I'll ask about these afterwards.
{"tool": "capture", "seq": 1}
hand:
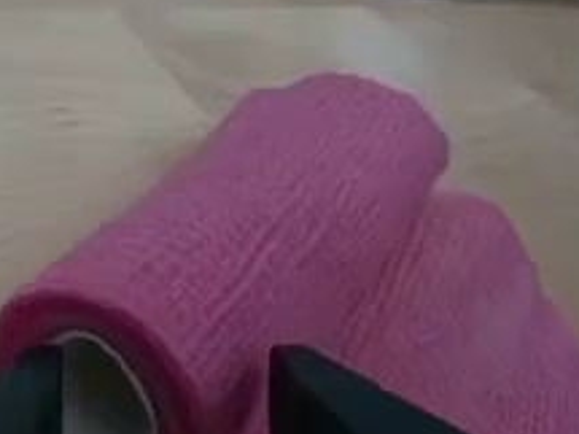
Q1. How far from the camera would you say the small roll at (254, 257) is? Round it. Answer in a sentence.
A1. The distance between the camera and the small roll at (254, 257) comes out to 13 centimeters.

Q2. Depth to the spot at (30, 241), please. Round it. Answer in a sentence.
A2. The distance from the camera to the spot at (30, 241) is 15 centimeters.

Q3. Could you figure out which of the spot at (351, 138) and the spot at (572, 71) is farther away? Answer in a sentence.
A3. Of the two, the spot at (351, 138) and the spot at (572, 71), the farther is the spot at (572, 71).

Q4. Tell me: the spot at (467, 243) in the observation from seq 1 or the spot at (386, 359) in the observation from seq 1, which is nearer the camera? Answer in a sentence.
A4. Comparing the spot at (467, 243) in the observation from seq 1 with the spot at (386, 359) in the observation from seq 1, the nearer to the camera is the spot at (386, 359) in the observation from seq 1.

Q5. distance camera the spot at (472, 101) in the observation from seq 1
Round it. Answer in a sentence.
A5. Measured from the camera, the spot at (472, 101) in the observation from seq 1 is 29 centimeters away.

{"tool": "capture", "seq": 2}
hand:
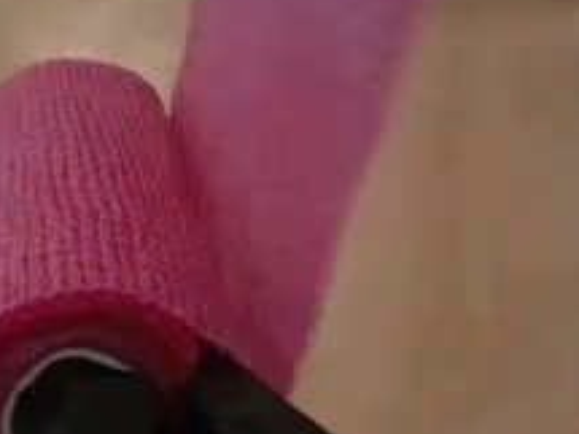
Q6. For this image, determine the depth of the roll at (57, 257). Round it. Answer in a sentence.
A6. The camera sees the roll at (57, 257) at a depth of 10 centimeters.

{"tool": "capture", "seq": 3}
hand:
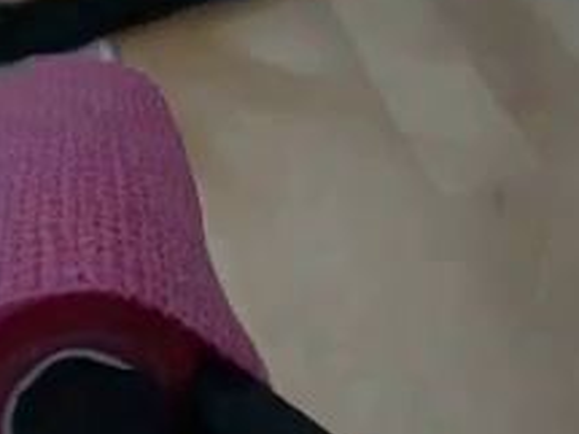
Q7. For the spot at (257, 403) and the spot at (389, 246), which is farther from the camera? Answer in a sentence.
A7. Comparing the spot at (257, 403) with the spot at (389, 246), the object at greater depth is the spot at (389, 246).

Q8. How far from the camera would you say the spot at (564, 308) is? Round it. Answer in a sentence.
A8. The estimated depth of the spot at (564, 308) from the camera is 34 centimeters.

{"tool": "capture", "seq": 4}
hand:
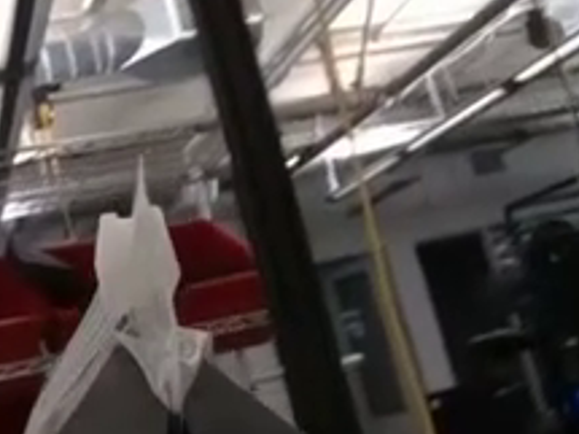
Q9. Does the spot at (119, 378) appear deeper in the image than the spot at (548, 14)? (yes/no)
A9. no

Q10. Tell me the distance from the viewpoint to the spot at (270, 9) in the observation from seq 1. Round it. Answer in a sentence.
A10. From where the picture was taken, the spot at (270, 9) in the observation from seq 1 is about 27 centimeters away.

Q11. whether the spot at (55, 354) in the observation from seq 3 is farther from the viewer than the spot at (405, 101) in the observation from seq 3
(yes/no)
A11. no

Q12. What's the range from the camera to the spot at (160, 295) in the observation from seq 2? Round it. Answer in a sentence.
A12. The camera is separated from the spot at (160, 295) in the observation from seq 2 by 10 centimeters.

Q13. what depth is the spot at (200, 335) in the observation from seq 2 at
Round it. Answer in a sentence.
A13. The spot at (200, 335) in the observation from seq 2 sits 10 centimeters from the camera.

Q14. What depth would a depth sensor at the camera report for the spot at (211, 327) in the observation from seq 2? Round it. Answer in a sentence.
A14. Relative to the camera, the spot at (211, 327) in the observation from seq 2 sits at a depth of 10 centimeters.

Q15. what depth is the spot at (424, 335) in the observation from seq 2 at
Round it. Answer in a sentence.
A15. The spot at (424, 335) in the observation from seq 2 lies at roughly 29 centimeters from the camera.

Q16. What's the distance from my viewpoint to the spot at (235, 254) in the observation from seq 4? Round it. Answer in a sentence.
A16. The range from the camera to the spot at (235, 254) in the observation from seq 4 is 230 centimeters.

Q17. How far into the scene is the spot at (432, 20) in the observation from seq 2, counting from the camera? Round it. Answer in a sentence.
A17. Relative to the camera, the spot at (432, 20) in the observation from seq 2 sits at a depth of 43 centimeters.

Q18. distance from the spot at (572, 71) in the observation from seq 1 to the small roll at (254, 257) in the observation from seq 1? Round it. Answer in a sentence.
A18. The actual distance between the spot at (572, 71) in the observation from seq 1 and the small roll at (254, 257) in the observation from seq 1 is close to 25 centimeters.

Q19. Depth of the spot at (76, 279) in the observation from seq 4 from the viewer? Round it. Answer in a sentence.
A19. Looking through the camera, the spot at (76, 279) in the observation from seq 4 is about 203 centimeters away.

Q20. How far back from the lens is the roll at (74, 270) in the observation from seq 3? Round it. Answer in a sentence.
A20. The camera sees the roll at (74, 270) in the observation from seq 3 at a depth of 9 centimeters.

